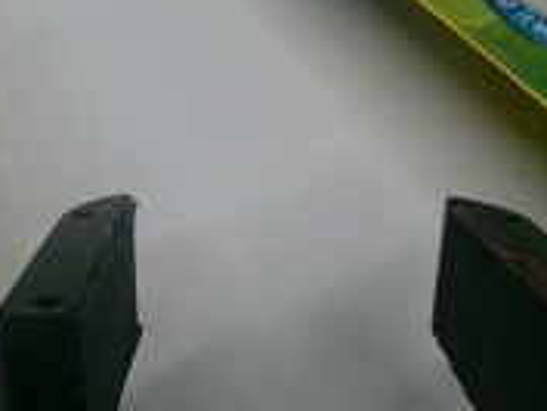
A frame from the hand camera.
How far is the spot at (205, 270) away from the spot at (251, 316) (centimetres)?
approx. 1.3 centimetres

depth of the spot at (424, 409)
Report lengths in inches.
approx. 4.4 inches

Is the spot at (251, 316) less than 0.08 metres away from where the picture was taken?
no

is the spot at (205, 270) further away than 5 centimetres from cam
yes

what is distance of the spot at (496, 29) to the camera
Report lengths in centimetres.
approx. 14.0 centimetres

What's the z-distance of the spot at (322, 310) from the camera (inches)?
approx. 4.8 inches

